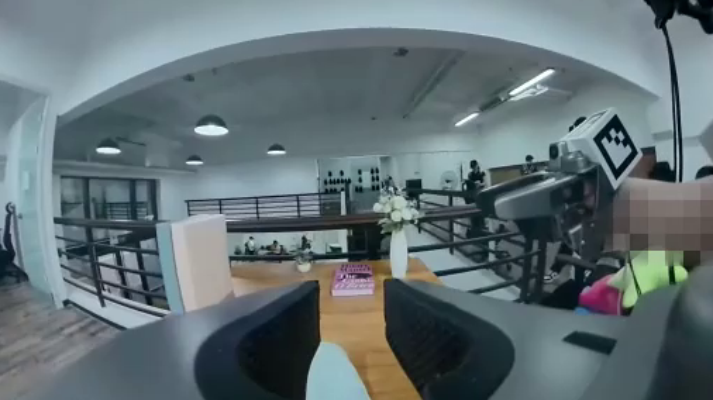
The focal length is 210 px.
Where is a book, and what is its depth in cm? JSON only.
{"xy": [354, 279], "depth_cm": 80.4}
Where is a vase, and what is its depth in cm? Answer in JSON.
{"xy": [398, 238], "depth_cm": 85.4}
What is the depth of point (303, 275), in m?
0.93
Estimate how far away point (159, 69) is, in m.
1.18
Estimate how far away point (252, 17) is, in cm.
115.1
